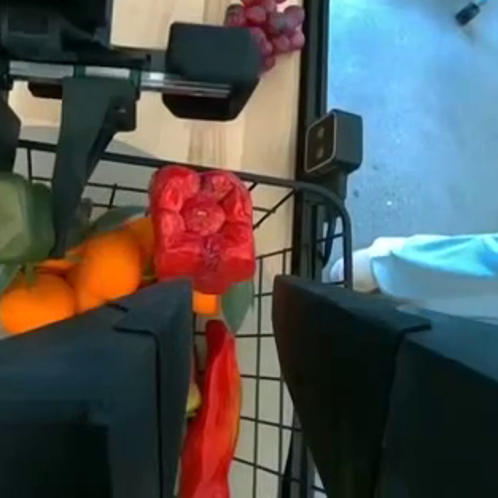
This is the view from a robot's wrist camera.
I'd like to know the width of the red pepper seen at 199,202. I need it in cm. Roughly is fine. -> Approximately 5 cm.
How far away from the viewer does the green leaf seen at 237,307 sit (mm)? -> Estimated at 370 mm.
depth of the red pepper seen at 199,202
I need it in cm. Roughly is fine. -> Depth: 28 cm.
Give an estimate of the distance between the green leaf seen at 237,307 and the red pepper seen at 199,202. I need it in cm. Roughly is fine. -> Straight line: 12 cm.
